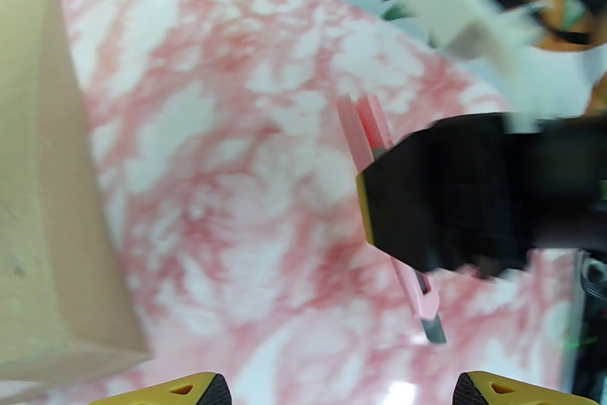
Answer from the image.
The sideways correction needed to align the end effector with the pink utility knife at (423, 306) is 6 cm to the right.
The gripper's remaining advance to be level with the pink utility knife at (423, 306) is 10 cm.
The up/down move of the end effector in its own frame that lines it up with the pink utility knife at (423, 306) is 7 cm down.
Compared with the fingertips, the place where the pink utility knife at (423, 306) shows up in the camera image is higher.
